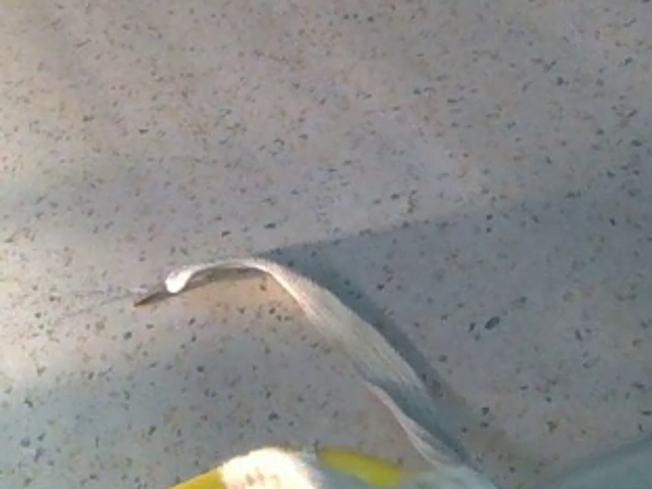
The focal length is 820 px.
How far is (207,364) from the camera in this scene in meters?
0.292

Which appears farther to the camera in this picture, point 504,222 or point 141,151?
point 141,151

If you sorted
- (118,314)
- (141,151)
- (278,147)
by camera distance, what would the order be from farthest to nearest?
(141,151)
(278,147)
(118,314)

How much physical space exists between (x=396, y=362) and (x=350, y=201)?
0.231ft

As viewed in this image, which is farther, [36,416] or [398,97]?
[398,97]

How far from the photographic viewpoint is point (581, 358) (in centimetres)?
25.5

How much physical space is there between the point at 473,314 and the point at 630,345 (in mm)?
49

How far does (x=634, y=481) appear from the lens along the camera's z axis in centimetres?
18.9

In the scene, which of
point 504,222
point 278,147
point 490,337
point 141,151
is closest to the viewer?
point 490,337

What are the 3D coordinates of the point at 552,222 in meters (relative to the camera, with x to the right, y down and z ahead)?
(0.077, -0.008, 0.283)

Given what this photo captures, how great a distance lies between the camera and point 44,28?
1.446ft

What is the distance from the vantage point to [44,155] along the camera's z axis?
38.1cm

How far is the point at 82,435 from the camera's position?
29.1cm

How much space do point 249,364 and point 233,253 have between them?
0.048 metres

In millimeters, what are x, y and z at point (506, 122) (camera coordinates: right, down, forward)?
(69, -47, 312)

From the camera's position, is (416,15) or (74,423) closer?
(74,423)

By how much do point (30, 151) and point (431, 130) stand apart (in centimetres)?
19.5

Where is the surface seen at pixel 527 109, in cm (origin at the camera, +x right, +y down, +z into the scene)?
(7.7, -5.2, 31.2)

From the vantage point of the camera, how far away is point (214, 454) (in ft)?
0.894

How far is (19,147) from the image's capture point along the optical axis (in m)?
0.389

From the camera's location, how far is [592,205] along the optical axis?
282 mm

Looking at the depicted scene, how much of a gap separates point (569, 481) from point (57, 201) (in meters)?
0.252

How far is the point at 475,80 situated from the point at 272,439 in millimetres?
162
